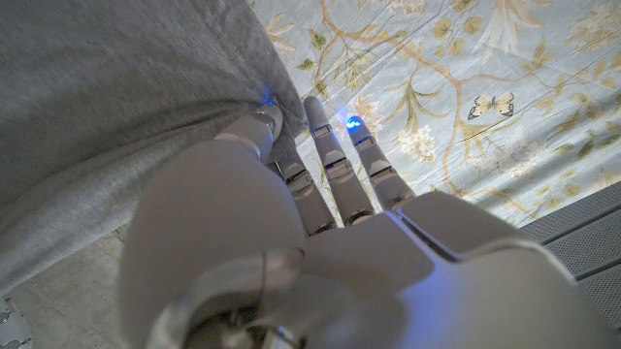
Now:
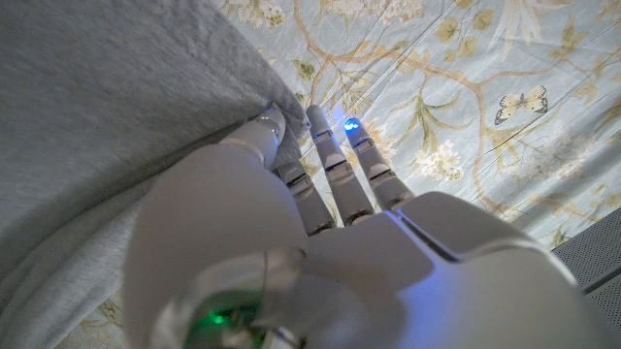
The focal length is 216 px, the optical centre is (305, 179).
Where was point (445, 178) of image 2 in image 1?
[420, 158]
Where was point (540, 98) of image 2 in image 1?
[508, 103]
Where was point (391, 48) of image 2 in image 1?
[392, 35]
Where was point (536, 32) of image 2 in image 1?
[513, 45]
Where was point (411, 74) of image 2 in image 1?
[406, 61]
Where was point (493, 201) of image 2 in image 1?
[456, 185]
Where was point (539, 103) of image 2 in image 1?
[506, 107]
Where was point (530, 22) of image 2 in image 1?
[510, 35]
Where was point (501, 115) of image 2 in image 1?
[474, 112]
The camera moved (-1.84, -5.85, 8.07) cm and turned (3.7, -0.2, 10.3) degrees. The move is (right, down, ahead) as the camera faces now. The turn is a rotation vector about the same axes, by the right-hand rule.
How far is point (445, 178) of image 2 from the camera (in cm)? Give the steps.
Match in image 1: (420, 158)
Lens distortion: small
Corrected for the turn = (420, 158) rotated by (-3.7, 0.2, -10.3) degrees = (416, 152)
Disparity in x = 416 - 445 = -29 px
Pixels from centre = 416 - 305 = 111 px
Depth = (focal length · move right - pixels from centre · move ahead) / disparity = (216 · (-1.84) - 111 · 8.07) / (-29) = (-397.44 - 895.77) / (-29) = -1293.21 / (-29) = 44.6 cm
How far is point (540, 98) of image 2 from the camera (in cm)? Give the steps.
Match in image 1: (508, 103)
Lens distortion: small
Corrected for the turn = (508, 103) rotated by (-3.7, 0.2, -10.3) degrees = (489, 84)
Disparity in x = 489 - 540 = -51 px
Pixels from centre = 489 - 305 = 184 px
Depth = (focal length · move right - pixels from centre · move ahead) / disparity = (216 · (-1.84) - 184 · 8.07) / (-51) = (-397.44 - 1484.88) / (-51) = -1882.32 / (-51) = 36.9 cm
